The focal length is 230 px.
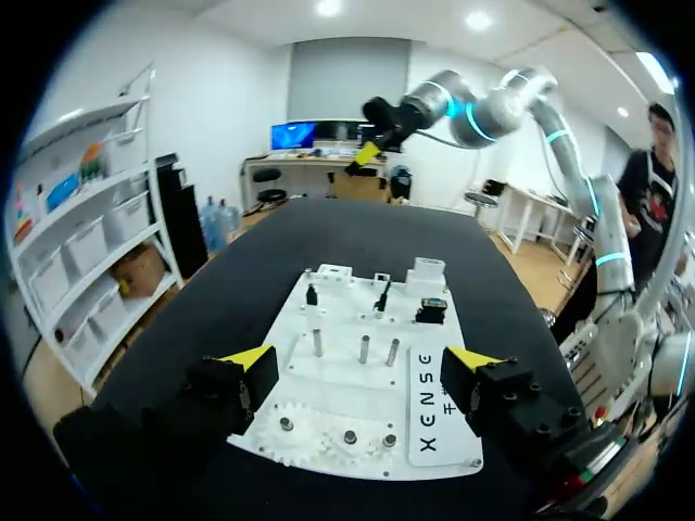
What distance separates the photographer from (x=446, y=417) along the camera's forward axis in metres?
0.178

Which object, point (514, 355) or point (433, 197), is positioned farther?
point (433, 197)

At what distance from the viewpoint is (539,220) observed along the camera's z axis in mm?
2572

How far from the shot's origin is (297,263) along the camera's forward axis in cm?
43.2

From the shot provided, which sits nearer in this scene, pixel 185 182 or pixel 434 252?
pixel 434 252

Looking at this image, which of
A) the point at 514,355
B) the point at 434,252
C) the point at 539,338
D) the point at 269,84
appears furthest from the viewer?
the point at 269,84

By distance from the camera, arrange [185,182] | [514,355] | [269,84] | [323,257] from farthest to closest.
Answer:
[269,84] → [185,182] → [323,257] → [514,355]

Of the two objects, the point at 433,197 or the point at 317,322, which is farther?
the point at 433,197

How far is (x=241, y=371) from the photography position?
0.228 ft

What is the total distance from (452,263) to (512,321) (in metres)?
0.193

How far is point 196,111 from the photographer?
4.503 ft

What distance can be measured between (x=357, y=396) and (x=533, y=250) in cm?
346.5

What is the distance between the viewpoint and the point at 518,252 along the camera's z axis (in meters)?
2.465

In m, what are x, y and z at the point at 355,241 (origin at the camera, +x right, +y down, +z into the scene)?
(-0.006, -0.055, 0.527)

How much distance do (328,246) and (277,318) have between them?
238 millimetres

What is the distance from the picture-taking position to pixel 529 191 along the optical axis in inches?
84.28

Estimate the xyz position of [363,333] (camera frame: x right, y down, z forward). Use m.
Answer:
(0.006, 0.087, 0.281)

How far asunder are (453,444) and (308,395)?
0.496 feet

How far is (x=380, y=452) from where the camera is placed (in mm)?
146

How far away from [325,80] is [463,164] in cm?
227.0

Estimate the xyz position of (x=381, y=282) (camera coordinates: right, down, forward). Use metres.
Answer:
(0.037, 0.027, 0.355)

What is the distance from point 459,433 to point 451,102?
563 mm

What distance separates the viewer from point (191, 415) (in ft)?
0.147
